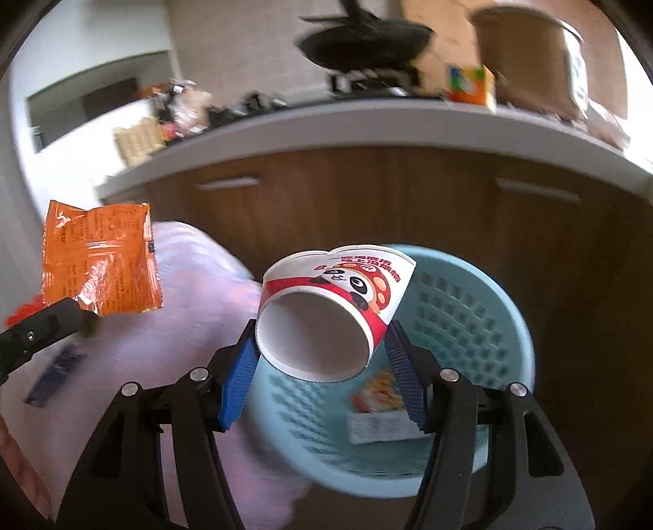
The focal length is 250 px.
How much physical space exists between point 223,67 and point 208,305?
41.10 inches

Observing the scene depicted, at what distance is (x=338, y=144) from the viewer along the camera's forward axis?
0.30 m

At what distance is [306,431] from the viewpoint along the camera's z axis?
0.21 metres

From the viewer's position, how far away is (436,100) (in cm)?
25.9

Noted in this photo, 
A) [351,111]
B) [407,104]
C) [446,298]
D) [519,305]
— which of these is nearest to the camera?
[407,104]

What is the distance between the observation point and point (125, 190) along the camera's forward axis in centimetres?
53.3

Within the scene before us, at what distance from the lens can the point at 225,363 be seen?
0.08 metres

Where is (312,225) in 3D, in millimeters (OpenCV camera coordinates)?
(-22, -66, 417)

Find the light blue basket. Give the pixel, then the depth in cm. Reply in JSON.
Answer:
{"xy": [482, 310], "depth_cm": 24.1}

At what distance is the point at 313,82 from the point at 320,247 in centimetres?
67.2

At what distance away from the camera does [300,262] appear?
0.12m

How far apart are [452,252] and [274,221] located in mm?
306

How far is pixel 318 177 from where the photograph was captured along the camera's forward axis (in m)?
0.35

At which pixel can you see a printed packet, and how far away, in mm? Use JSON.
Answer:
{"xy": [380, 412], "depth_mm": 345}

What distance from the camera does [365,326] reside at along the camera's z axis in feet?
0.30

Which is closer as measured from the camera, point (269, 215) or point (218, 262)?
point (218, 262)

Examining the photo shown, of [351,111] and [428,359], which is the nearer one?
[428,359]

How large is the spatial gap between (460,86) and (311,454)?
40.9 cm

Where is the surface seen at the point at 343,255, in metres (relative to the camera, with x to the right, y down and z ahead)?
(0.009, -0.005, 0.125)
